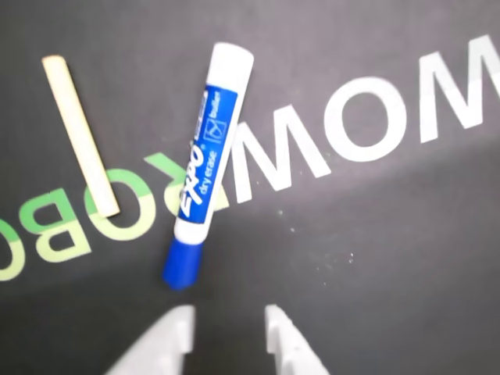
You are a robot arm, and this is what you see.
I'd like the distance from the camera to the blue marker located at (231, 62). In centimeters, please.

12 cm.

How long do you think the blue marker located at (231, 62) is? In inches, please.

5 in.

